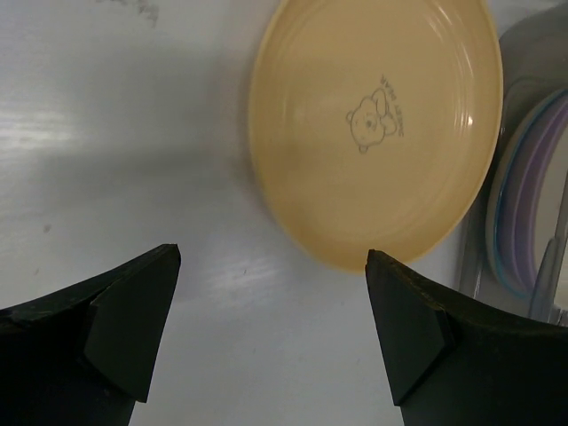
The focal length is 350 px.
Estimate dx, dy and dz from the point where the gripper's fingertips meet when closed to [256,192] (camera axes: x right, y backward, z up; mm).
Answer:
(-11, -60, 31)

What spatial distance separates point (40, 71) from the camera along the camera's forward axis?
0.491ft

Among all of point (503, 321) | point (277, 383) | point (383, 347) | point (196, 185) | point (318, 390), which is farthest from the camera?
point (318, 390)

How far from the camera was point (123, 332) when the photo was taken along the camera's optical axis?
0.101 m

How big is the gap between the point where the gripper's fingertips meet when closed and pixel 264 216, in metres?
0.069

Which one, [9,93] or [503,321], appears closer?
[503,321]

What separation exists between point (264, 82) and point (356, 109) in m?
0.069

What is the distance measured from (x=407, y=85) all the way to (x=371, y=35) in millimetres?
45

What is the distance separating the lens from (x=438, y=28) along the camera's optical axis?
0.237 m

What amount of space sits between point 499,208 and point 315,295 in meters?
0.171

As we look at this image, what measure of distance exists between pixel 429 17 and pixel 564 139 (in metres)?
0.137

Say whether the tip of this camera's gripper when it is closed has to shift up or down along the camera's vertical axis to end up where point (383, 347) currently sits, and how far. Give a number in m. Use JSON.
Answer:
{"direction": "down", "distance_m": 0.030}

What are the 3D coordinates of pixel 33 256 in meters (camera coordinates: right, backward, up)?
(-0.120, -0.165, -0.019)

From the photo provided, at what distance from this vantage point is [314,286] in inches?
9.74

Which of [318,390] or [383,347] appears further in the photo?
[318,390]

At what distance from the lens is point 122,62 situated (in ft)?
0.534

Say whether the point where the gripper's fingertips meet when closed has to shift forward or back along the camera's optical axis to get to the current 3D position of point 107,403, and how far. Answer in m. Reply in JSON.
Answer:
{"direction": "back", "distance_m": 0.056}

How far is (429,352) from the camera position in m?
0.083

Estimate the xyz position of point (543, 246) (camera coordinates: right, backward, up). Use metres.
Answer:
(0.199, -0.264, -0.023)

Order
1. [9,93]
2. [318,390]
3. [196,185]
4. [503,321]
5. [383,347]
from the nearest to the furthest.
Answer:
[503,321] → [383,347] → [9,93] → [196,185] → [318,390]

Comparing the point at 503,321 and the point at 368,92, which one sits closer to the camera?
the point at 503,321

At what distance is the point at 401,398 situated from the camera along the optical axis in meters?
0.103

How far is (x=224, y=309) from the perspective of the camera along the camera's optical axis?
0.720 feet

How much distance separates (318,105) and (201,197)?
8.9 centimetres

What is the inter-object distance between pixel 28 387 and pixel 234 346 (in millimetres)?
174

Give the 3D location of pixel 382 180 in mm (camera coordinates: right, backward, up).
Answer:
(70, -249, 26)

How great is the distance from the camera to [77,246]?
0.173 m
